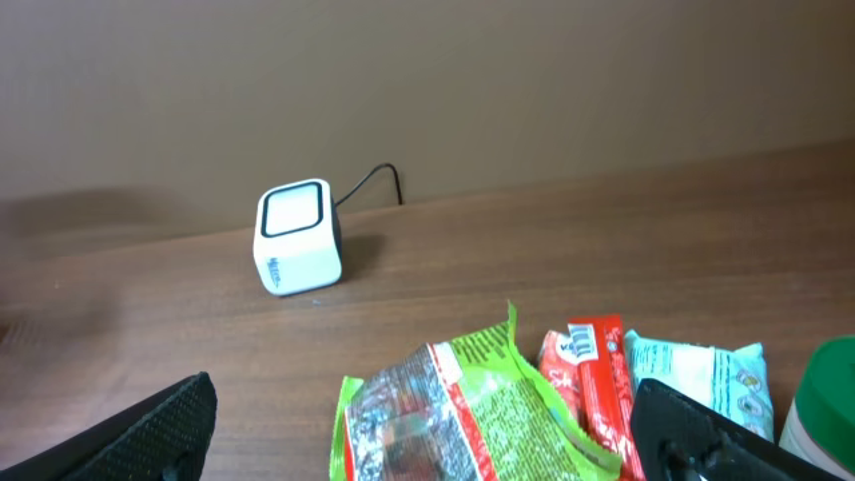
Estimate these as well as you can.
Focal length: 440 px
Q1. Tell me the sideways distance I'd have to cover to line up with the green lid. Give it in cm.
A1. 15.6 cm to the right to line up with the green lid.

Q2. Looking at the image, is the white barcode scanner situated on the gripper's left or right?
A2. Left, I think.

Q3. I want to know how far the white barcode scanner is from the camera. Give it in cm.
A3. 47.0 cm from the camera.

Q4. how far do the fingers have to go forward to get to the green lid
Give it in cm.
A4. It's 5.7 cm.

